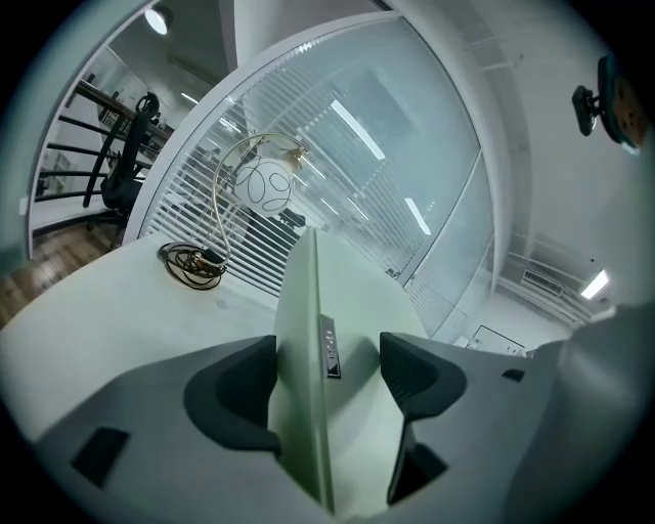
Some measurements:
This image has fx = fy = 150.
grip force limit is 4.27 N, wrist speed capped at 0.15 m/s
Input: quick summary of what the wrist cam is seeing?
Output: Fisheye view of an office with the gripper's dark fingers over a pale desk and upright divider, a coiled dark cable, a lamp-like round thing on a curved stand, a window with blinds and a black chair off to the left.
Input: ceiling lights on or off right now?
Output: on
Input: Which is nearer in depth, the spot at pixel (403, 277) or the spot at pixel (444, 322)?
Output: the spot at pixel (403, 277)
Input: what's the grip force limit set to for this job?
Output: 4.27 N
Input: Estimate the real-world distance between the panel located at (307, 328) and the spot at pixel (270, 293).
Output: 46.2cm
Input: What depth does the camera see the panel located at (307, 328) at?
Output: 7.4cm
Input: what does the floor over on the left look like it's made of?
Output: It looks like wood or wood-effect planks.
